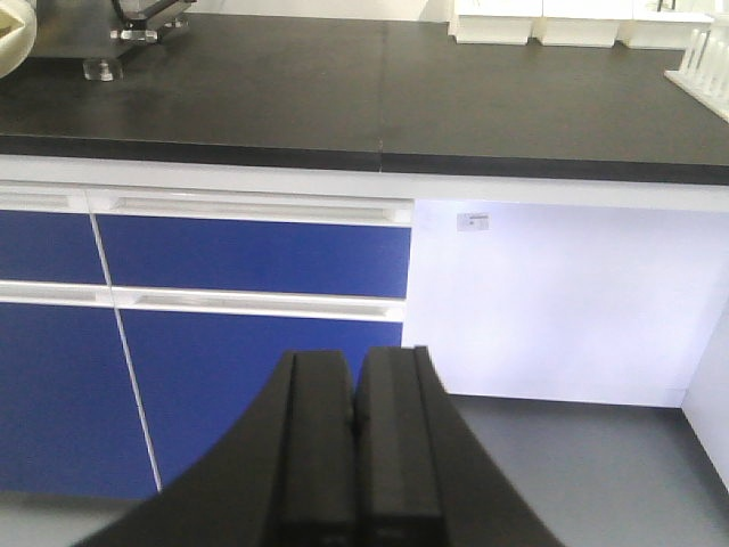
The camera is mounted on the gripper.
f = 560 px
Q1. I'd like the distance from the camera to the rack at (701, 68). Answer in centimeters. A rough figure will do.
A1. 81 centimeters

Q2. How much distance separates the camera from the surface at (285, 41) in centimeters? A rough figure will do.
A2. 102 centimeters

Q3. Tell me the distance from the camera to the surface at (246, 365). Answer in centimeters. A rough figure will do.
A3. 80 centimeters

